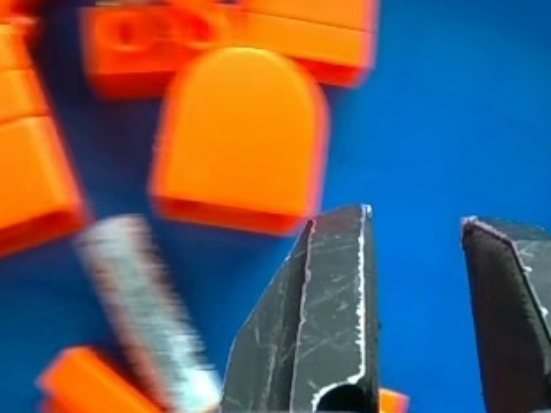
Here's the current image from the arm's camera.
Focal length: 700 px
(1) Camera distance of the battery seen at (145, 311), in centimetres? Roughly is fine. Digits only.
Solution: 15
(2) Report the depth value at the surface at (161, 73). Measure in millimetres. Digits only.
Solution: 155
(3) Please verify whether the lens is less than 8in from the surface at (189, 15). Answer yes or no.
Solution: yes
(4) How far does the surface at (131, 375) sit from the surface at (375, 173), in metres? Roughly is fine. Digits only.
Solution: 0.08
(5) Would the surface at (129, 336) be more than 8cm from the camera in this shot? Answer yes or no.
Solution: yes
